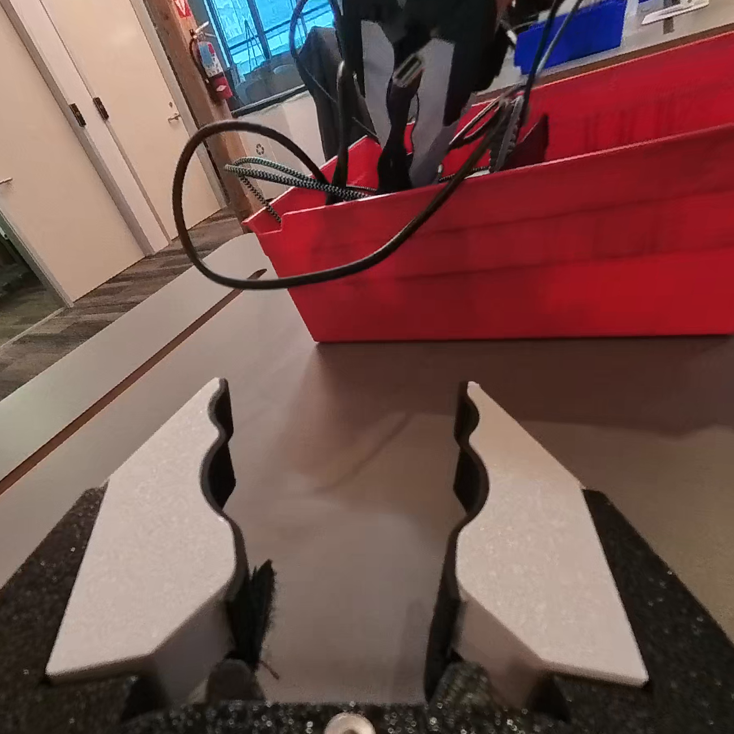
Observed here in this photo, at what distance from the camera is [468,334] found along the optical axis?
30.6 centimetres

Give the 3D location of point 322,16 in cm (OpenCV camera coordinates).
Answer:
(-43.8, -308.5, 458.7)

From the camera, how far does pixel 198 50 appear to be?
313.7 cm

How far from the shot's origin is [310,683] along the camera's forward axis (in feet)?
0.49

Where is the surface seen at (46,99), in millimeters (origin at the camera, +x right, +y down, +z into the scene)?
(-2441, -1965, 3628)

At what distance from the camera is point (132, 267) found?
4.14m

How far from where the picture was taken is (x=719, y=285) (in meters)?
0.23

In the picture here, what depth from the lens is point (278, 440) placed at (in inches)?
10.91

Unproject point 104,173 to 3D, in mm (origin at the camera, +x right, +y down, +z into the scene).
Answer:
(-2233, -1570, 3987)

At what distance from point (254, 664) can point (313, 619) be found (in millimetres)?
28

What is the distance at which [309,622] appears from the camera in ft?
0.56

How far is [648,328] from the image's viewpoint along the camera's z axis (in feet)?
0.85

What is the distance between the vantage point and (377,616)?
0.17 m
